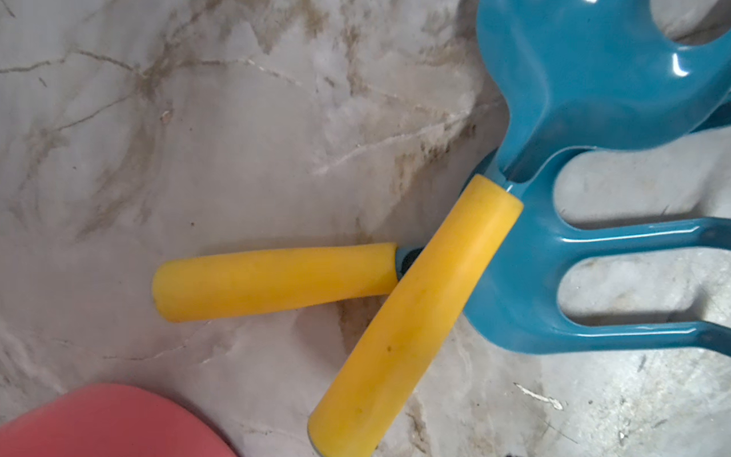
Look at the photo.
Find the distance between the surface at (332, 88) and the camera. (in inches) -> 5.5 inches.
Need depth of the pink bucket seen at (75, 441) from the camera. (in inches) -> It's 6.1 inches away.
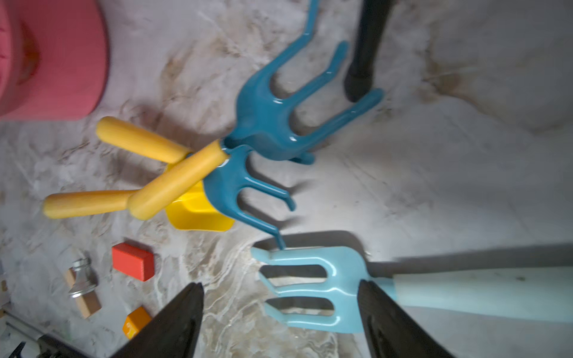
Find the distance between the light-blue fork seen at (312, 290) and the camera. (in inches) -> 6.3 inches.
Need depth of the surface at (345, 248) from the camera. (in inches) -> It's 5.8 inches away.
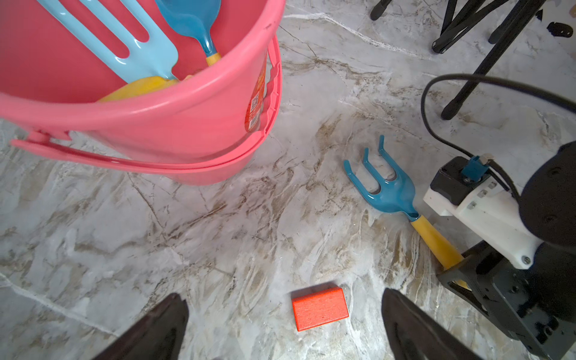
Find the distance between the yellow plastic scoop seen at (139, 87) and the camera. (in inches) -> 6.4 inches.
Need depth of the dark blue plastic toy rake seen at (389, 193) from the camera. (in inches) -> It's 10.8 inches away.
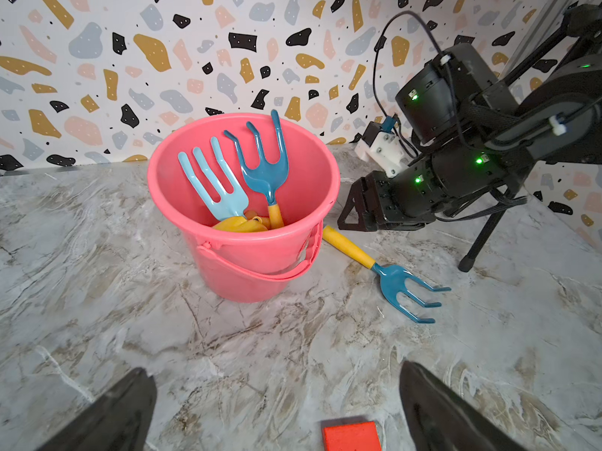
Find the distance between the surface at (101, 68) and the camera. (in inches) -> 16.1 inches.
Need depth of the bucket seen at (244, 269) from the camera. (in inches) -> It's 9.5 inches away.
